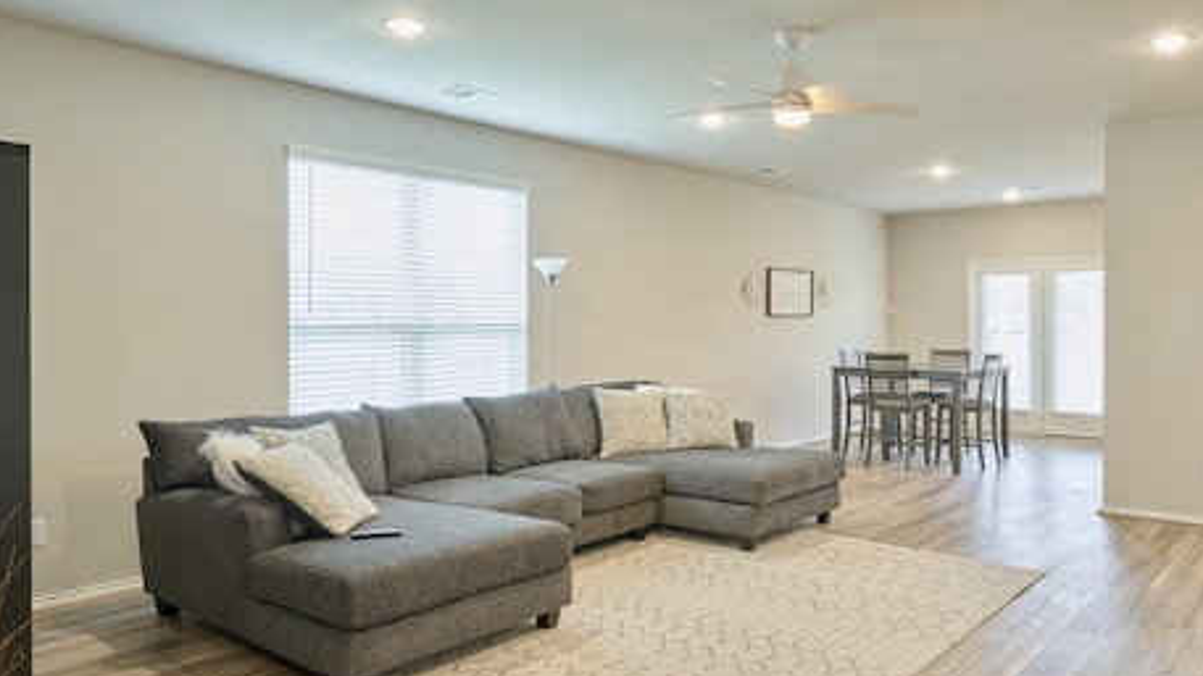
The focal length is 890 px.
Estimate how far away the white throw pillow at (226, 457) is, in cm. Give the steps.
Edge pixels: (232, 431), (232, 493)
True size ~ 25.0 cm
Size in pixels = 493 - 431 = 62 px
Depth = focal length * true size / size in pixels = 890 * 25.0 / 62 = 358.9 cm
